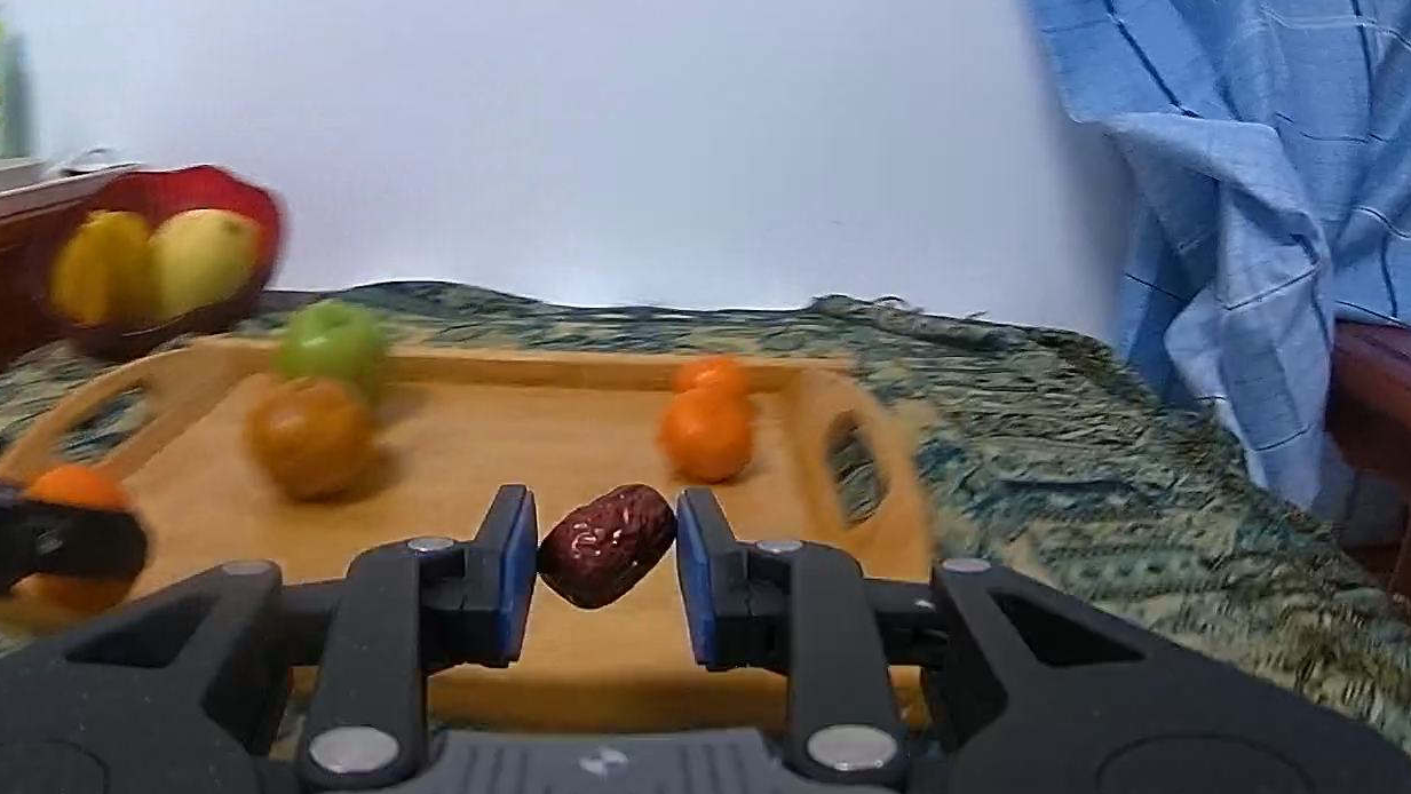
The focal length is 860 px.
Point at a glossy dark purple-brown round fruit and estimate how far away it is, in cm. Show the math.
Location: (613, 538)
Edge pixels: (556, 590), (660, 495)
Size in the image = √((660 − 556)² + (590 − 495)²) = 141 px
Real size ≈ 2.3 cm
Distance from the camera = focal length × real size / size in the image = 860 × 2.3 / 141 = 14.0 cm
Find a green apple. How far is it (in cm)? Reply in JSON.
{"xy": [333, 341], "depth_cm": 39.0}
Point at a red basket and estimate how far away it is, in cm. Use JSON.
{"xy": [149, 191], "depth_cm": 68.7}
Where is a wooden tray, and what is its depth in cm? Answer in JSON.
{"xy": [467, 419], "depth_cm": 41.8}
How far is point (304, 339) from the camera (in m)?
0.389
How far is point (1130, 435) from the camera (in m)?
0.418
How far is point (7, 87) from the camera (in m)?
0.819
